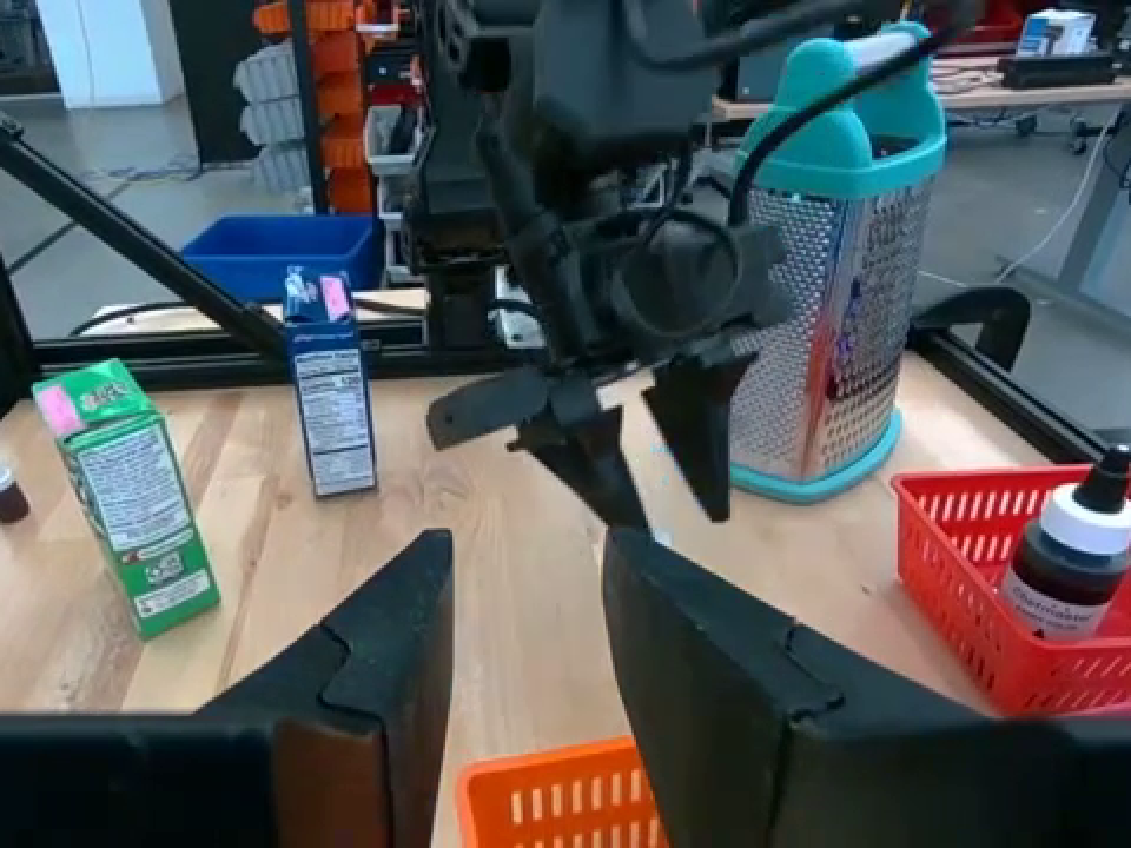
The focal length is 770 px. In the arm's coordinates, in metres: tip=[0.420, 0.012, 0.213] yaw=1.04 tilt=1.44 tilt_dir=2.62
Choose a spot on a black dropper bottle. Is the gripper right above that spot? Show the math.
Black dropper bottle: at (1075, 554)
Where the gripper would land: below the picture
Gap right in the picture ≈ 0.219 m
Gap up in the picture ≈ 0.144 m
Picture right, in the arm's axes = (cos(yaw), sin(yaw)) = (cos(1.04), sin(1.04)) = (0.506, 0.862)
Picture up, in the arm's axes = (-sin(yaw), cos(yaw)) = (-0.862, 0.506)
Move = gap right × picture right + gap up × picture up = 0.219 × (0.506, 0.862) + 0.144 × (-0.862, 0.506) = (-0.013, 0.262) m
Target = tip + move = (0.420, 0.012) + (-0.013, 0.262) = (0.407, 0.274) m
Length of the move = √((-0.013)² + 0.262²) = 0.262 m
Lined up (within 0.02 m)? 0.262 ≥ 0.02, so no
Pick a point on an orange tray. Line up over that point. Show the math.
Orange tray: at (554, 790)
Where the gripper would land: below the picture
Gap right in the picture ≈ 0.014 m
Gap up in the picture ≈ 0.079 m
Picture right, in the arm's axes = (cos(yaw), sin(yaw)) = (cos(1.04), sin(1.04)) = (0.506, 0.862)
Picture up, in the arm's axes = (-sin(yaw), cos(yaw)) = (-0.862, 0.506)
Move = gap right × picture right + gap up × picture up = 0.014 × (0.506, 0.862) + 0.079 × (-0.862, 0.506) = (-0.061, 0.052) m
Target = tip + move = (0.420, 0.012) + (-0.061, 0.052) = (0.359, 0.064) m
Length of the move = √((-0.061)² + 0.052²) = 0.080 m
Lined up before moving (within 0.02 m)? 0.080 ≥ 0.02, so no
